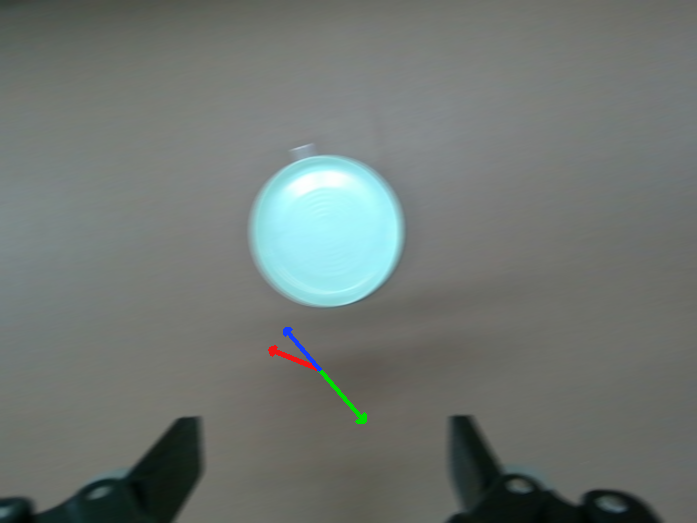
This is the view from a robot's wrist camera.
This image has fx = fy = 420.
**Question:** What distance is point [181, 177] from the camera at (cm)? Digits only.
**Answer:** 53.1

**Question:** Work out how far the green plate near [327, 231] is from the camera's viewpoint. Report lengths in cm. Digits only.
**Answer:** 52.6

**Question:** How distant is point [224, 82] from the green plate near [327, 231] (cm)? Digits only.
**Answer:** 21.9

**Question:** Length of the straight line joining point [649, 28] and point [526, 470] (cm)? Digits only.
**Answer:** 55.8

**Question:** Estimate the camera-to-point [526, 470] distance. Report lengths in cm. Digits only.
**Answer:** 55.9

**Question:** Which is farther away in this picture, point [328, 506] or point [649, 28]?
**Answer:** point [328, 506]

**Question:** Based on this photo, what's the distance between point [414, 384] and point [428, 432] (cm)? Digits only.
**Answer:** 6.9

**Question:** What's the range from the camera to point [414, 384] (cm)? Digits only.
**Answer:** 55.6

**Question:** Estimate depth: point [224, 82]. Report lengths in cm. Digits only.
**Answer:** 51.1

